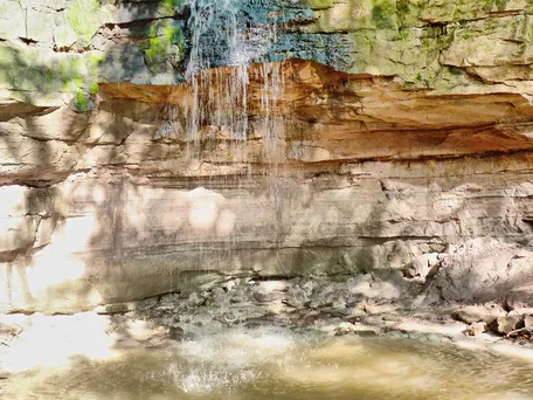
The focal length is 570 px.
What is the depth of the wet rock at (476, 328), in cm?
542.2
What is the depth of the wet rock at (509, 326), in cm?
532.4
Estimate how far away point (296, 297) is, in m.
6.699
